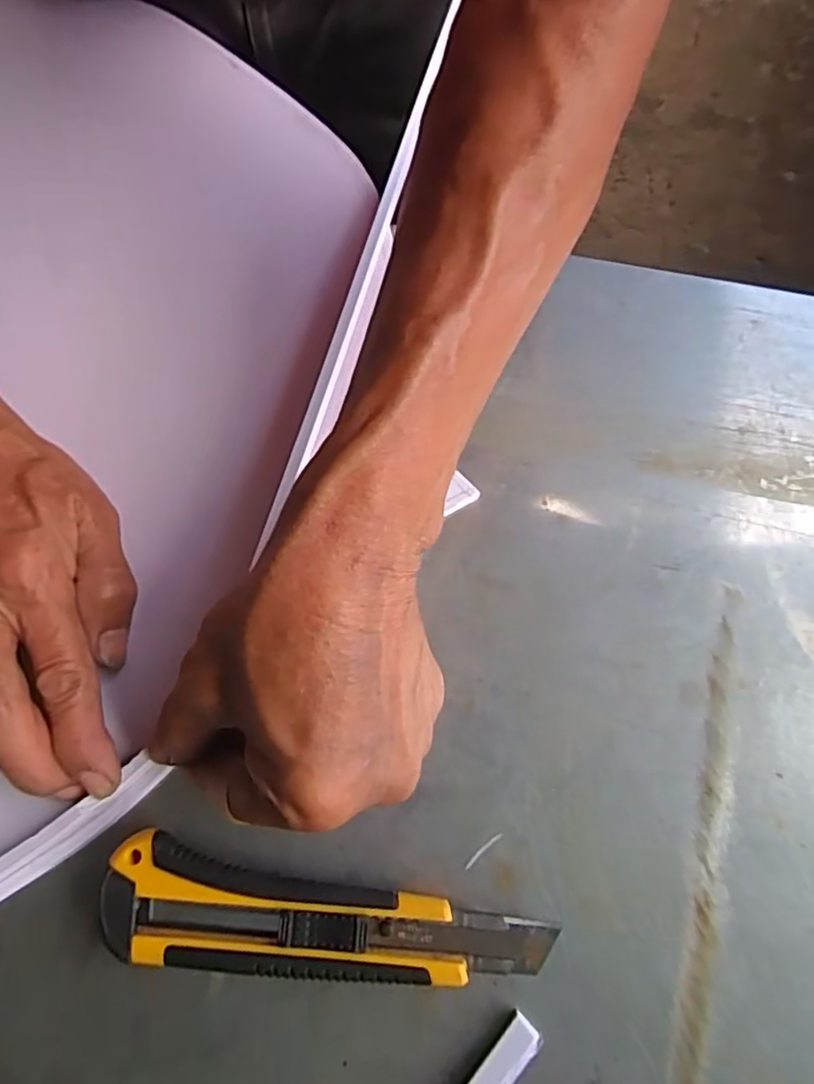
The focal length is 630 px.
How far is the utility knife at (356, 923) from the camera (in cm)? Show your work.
Edges: (107, 867), (541, 970)
Physical span parallel to the image plane: about 16.5 cm
Span in pixels = sqrt((541 - 107)^2 + (970 - 867)^2) = 446 px
Depth = focal length * physical span / span in pixels = 630 * 16.5 / 446 = 23.3 cm
